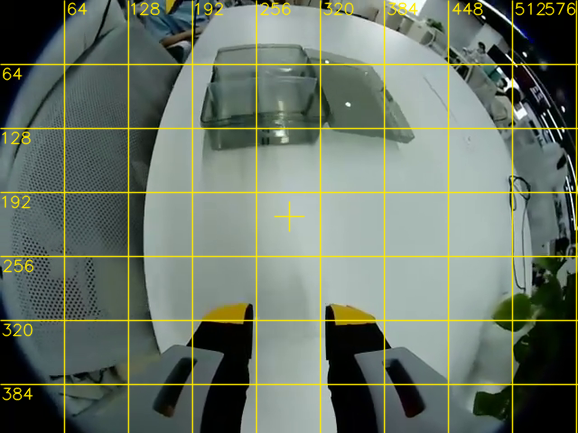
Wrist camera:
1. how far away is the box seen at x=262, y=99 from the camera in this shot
178 mm
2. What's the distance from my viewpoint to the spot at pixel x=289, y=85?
159 mm
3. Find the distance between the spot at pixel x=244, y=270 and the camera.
159 mm
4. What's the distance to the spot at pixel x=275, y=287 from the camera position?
159 mm
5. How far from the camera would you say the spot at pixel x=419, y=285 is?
173 mm
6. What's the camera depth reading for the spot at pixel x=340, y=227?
178 mm
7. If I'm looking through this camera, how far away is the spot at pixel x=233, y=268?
158 mm
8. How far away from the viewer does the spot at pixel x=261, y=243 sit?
166 mm
